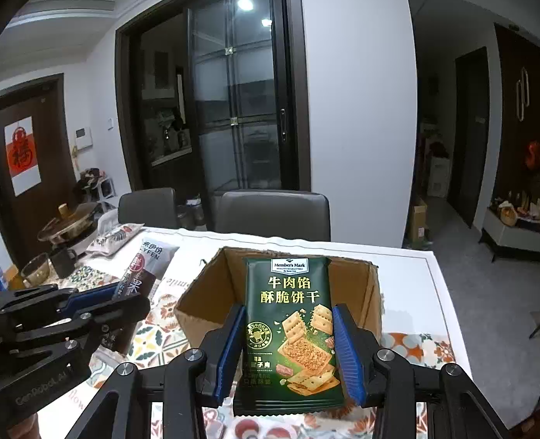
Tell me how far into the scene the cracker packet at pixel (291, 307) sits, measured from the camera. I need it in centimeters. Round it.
11 centimeters

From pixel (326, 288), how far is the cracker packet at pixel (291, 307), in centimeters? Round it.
2 centimeters

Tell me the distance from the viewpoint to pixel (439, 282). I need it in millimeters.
436 millimeters

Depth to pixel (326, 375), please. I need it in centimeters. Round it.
9 centimeters

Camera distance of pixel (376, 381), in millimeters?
58 millimeters

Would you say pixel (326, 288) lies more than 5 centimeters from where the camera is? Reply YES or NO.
YES

